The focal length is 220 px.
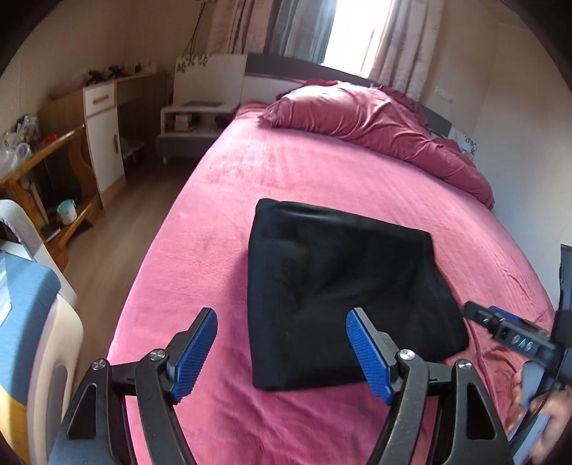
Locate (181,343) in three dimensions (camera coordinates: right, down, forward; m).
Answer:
(-0.042, 0.039, 0.078)

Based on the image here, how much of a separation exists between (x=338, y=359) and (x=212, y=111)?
5.316ft

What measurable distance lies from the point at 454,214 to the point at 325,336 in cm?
80.1

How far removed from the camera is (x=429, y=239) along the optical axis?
290 millimetres

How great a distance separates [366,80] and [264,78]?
813 mm

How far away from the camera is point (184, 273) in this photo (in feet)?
0.93

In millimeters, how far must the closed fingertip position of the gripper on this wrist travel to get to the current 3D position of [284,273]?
106

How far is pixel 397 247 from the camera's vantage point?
10.94 inches

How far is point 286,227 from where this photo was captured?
281 millimetres

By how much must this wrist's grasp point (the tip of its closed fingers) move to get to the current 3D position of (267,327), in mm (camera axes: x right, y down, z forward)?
(-13, 36, 65)

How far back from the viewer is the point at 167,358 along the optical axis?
0.07m

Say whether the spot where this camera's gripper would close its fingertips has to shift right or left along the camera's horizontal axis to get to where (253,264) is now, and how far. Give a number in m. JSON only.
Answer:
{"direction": "left", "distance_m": 0.033}

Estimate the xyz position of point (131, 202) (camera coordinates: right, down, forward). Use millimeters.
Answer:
(-906, -289, 1078)

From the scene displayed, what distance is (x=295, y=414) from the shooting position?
0.18 meters

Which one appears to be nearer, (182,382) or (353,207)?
(182,382)

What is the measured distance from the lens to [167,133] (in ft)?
4.15

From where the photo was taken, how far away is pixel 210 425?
154mm

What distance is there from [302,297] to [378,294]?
0.301ft

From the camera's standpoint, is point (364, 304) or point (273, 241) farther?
point (273, 241)

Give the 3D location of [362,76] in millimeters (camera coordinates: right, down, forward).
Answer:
(658, -1426, 1283)

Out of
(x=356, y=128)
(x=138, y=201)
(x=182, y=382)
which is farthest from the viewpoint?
(x=138, y=201)

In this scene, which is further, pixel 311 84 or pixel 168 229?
pixel 311 84

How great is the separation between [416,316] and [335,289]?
0.11m

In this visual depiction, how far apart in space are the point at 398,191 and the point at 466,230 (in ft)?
1.01

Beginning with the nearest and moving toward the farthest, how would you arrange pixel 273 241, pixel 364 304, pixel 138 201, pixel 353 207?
pixel 364 304 < pixel 273 241 < pixel 353 207 < pixel 138 201

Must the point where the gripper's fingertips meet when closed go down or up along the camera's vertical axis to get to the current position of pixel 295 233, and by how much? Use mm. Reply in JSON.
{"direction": "up", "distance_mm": 56}

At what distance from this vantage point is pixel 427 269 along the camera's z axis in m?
0.27
